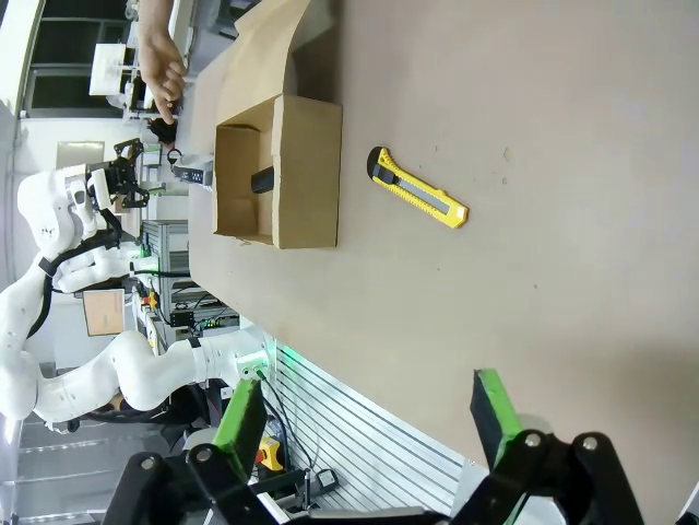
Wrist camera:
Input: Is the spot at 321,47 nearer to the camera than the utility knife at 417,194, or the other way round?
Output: the utility knife at 417,194
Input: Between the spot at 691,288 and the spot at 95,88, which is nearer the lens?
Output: the spot at 691,288
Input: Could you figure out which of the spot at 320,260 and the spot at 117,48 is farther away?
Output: the spot at 117,48
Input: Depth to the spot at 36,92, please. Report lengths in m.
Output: 3.905 m
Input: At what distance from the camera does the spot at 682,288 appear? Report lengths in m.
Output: 0.196 m
